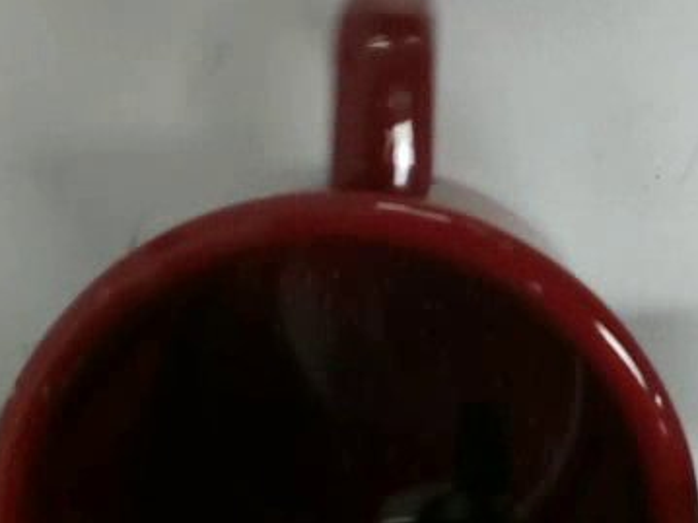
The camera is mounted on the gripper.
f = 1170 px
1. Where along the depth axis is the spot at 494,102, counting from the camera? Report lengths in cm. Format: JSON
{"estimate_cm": 23}
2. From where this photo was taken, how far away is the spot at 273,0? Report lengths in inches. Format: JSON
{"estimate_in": 9}
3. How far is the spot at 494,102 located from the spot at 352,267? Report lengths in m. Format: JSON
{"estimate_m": 0.04}
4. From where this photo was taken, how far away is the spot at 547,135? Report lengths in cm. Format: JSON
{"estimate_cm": 23}
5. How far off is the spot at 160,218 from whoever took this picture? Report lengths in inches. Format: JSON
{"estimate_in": 10}
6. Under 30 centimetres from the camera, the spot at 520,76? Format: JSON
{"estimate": true}
